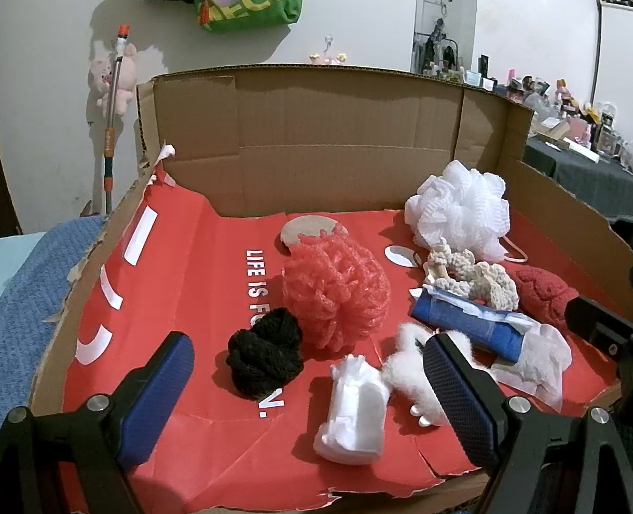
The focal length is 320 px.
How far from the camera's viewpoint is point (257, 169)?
0.884ft

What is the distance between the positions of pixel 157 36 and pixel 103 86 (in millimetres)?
248

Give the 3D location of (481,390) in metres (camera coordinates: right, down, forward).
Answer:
(0.046, 0.037, 0.074)

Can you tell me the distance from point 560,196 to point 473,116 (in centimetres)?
11.7

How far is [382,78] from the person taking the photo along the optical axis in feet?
0.791

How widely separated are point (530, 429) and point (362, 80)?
26.5 centimetres

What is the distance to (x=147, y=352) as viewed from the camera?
139 mm

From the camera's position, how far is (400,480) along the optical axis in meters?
0.108

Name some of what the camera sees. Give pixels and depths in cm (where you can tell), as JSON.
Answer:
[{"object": "coral mesh puff", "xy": [335, 295]}, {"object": "white bath pouf", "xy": [463, 209], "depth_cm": 23.1}, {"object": "cardboard box", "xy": [325, 142], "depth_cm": 26.8}, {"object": "black yarn ball", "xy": [264, 360], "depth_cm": 13.9}, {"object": "dark red knit toy", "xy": [546, 292], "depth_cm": 18.4}, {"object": "cream crochet ring", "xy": [476, 272]}]

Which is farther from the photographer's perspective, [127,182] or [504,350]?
[127,182]

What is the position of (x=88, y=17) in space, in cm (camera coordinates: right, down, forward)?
(-78.9, -83.4, 65.7)

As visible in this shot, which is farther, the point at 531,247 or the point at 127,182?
the point at 127,182

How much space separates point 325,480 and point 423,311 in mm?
118

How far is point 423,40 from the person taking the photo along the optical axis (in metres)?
3.253

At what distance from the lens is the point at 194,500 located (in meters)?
0.095

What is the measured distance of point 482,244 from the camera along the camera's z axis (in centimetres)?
22.7

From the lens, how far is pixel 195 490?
0.325 feet
